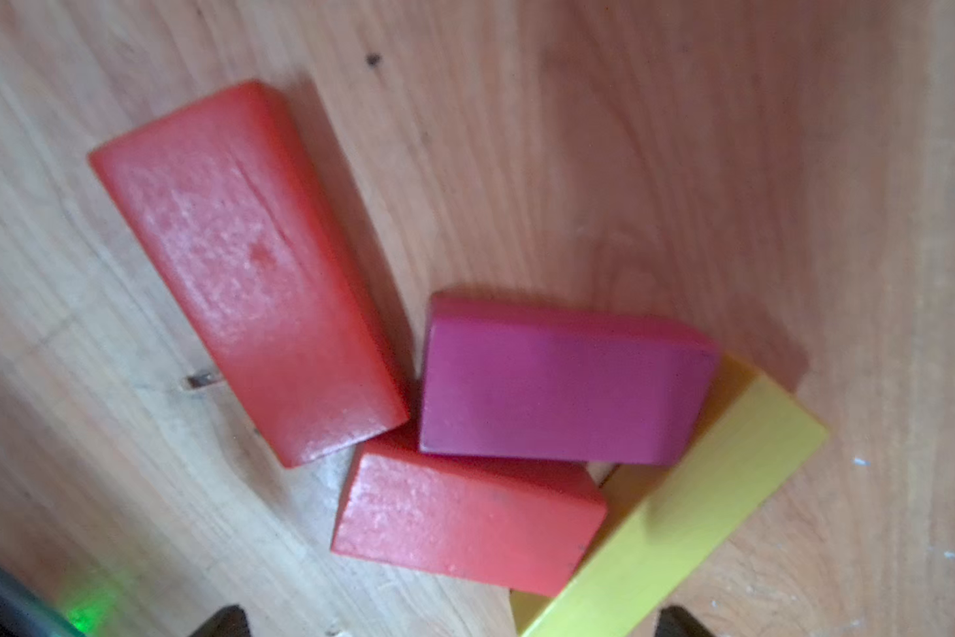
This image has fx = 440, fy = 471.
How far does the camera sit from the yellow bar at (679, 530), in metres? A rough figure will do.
About 0.11 m
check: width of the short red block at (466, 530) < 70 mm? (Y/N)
Y
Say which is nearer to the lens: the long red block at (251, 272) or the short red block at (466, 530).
The long red block
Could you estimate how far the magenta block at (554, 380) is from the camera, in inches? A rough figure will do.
About 4 in
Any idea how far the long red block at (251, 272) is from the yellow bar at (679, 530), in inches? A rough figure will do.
About 4 in
